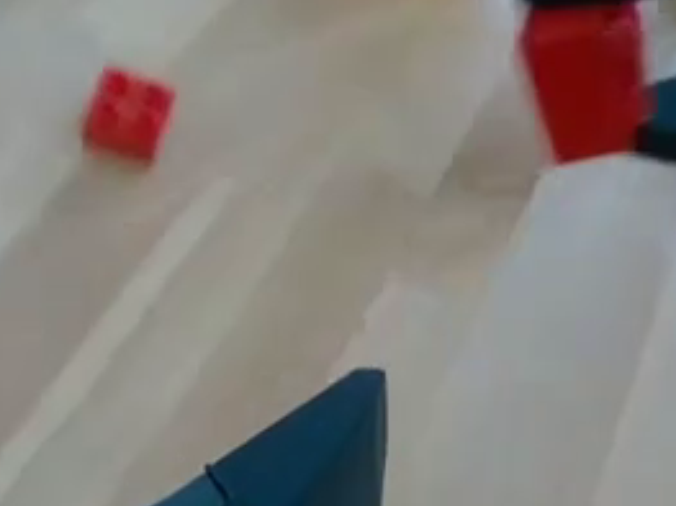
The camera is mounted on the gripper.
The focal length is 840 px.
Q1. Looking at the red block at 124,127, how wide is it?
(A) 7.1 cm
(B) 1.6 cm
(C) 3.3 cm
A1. (C)

